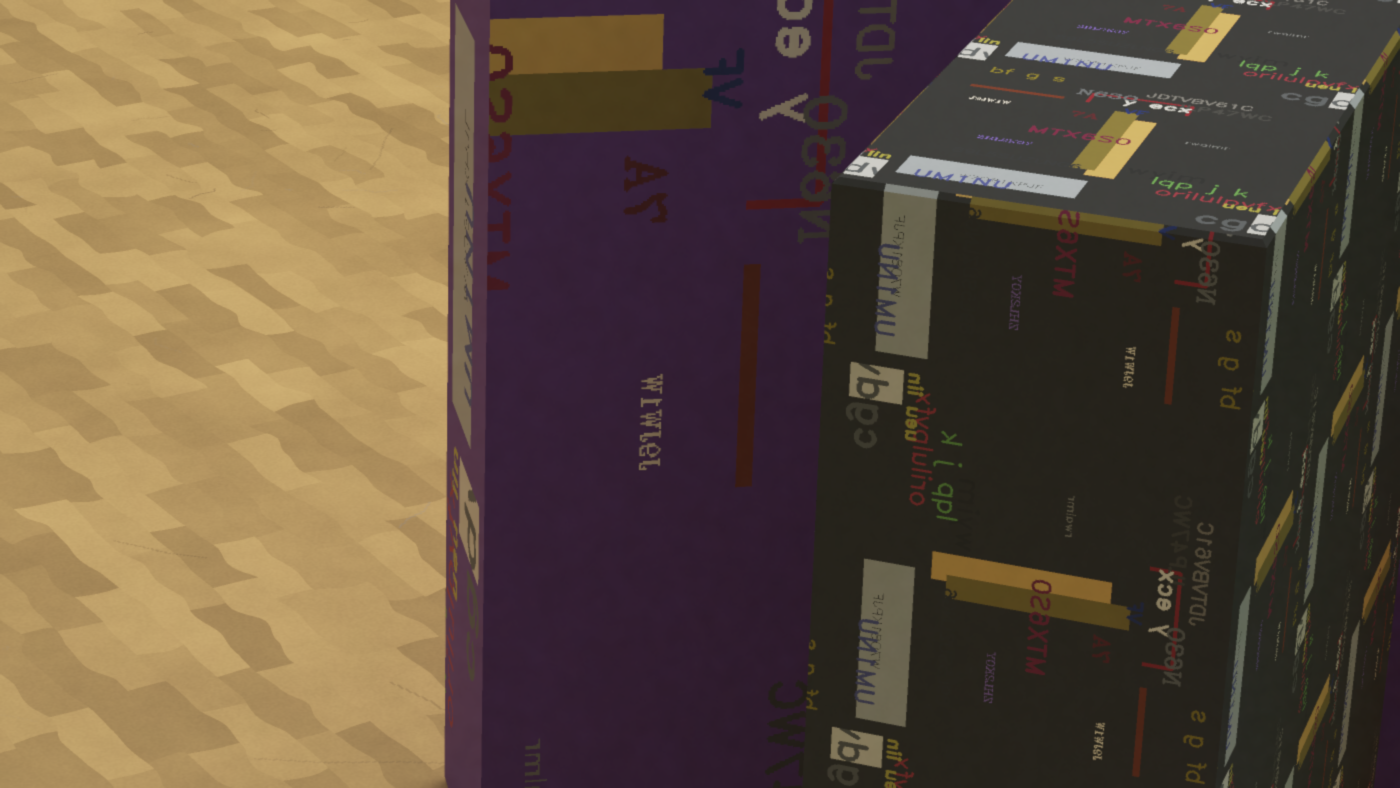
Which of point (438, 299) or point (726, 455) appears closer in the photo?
point (726, 455)

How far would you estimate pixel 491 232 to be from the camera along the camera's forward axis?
0.705 m

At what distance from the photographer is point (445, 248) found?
109.2 centimetres

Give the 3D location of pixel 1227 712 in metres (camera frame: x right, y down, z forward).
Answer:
(0.071, 0.043, 0.515)

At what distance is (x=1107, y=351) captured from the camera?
0.497 meters

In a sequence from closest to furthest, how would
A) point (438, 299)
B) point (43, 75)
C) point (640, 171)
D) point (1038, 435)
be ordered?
1. point (1038, 435)
2. point (640, 171)
3. point (438, 299)
4. point (43, 75)

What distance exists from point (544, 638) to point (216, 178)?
16.90 inches

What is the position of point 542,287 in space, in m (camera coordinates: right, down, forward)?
(-0.029, -0.020, 0.712)

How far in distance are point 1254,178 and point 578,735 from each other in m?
0.278

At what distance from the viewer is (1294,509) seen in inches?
21.40

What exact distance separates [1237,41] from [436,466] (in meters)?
0.421

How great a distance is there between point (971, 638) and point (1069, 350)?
45mm

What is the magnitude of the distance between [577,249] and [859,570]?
201 mm

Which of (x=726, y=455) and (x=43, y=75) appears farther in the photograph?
(x=43, y=75)

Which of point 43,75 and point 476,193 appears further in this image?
point 43,75

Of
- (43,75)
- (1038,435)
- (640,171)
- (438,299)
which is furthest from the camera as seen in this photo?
(43,75)

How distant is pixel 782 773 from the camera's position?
0.763 m

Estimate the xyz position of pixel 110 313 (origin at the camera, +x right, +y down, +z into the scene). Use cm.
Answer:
(-15.9, -2.2, 103.8)

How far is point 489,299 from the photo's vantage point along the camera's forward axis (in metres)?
0.711

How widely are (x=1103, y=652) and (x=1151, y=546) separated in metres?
0.017

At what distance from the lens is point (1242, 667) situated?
1.709ft

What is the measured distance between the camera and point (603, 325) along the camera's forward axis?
2.353 feet

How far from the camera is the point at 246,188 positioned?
1132 millimetres
